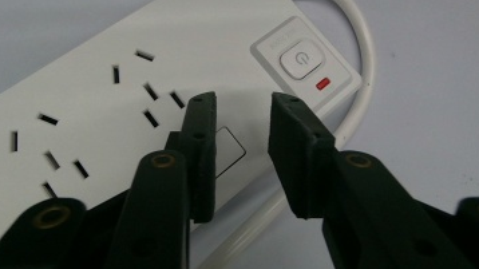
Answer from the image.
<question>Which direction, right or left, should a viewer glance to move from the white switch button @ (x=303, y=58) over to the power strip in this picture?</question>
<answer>left</answer>
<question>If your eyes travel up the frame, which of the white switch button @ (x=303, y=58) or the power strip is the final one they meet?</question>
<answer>the white switch button</answer>
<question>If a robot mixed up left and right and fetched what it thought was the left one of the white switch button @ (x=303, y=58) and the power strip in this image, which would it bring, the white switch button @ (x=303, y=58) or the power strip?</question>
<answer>the white switch button</answer>
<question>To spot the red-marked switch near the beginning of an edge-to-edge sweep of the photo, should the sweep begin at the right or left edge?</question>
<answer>right</answer>
